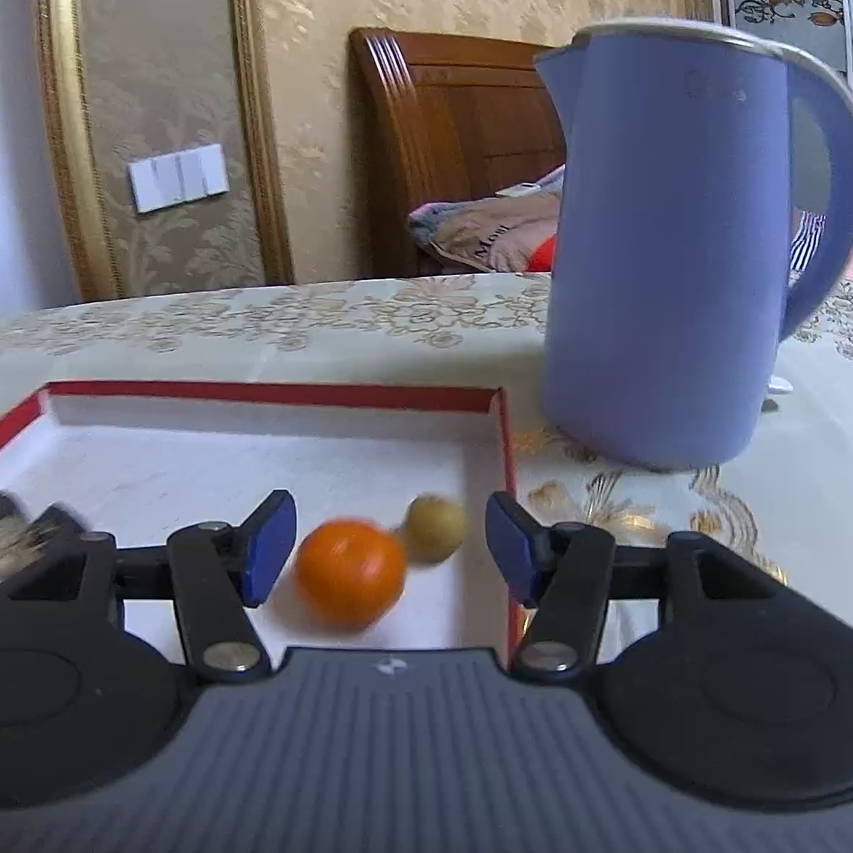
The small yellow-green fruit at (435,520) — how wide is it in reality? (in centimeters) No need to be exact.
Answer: 3 centimeters.
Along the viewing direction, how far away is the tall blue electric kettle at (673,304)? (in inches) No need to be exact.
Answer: 10 inches.
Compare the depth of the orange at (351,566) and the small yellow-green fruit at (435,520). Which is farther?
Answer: The small yellow-green fruit.
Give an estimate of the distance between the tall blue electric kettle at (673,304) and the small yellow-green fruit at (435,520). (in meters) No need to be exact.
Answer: 0.16 meters.
